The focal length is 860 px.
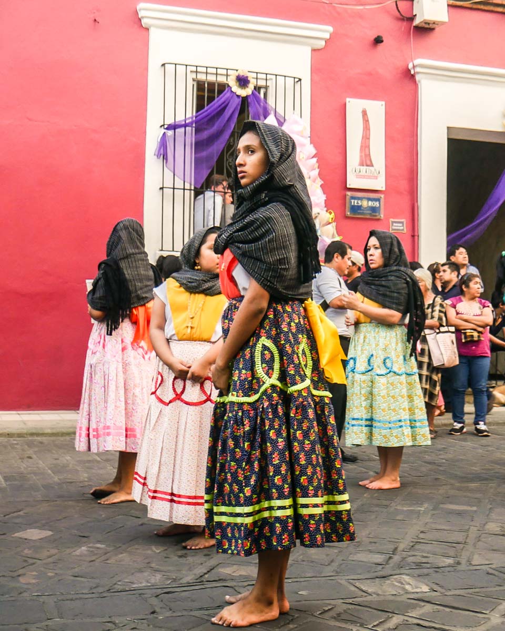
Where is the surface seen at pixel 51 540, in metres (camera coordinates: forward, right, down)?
(4.84, -1.12, 1.26)

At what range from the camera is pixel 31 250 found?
10461mm

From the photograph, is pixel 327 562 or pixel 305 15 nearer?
pixel 327 562

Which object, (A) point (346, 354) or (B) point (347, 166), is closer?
(A) point (346, 354)

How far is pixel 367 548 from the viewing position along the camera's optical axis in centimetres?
471

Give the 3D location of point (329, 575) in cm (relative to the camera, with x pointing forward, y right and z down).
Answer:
(420, 37, 126)

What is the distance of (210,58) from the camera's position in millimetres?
11320

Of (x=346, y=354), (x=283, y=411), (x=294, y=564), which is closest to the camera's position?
(x=283, y=411)

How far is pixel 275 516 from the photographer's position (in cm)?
342

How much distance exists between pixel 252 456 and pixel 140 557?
1402mm

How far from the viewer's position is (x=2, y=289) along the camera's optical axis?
34.0 feet

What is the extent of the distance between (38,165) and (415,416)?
6.06 metres

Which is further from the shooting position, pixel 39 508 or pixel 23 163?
pixel 23 163

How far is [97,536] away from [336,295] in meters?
3.35

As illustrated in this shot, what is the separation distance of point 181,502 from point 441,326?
5370mm

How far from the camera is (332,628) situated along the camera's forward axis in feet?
11.2

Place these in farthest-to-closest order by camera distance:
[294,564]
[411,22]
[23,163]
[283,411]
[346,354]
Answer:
[411,22]
[23,163]
[346,354]
[294,564]
[283,411]

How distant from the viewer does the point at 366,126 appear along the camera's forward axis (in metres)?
12.0

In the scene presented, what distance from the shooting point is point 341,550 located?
184 inches

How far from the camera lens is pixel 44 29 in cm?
1058

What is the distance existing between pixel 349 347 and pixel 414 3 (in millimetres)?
6707

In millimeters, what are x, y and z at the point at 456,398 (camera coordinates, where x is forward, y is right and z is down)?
(10000, 2363, 960)

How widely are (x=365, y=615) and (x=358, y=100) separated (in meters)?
9.46
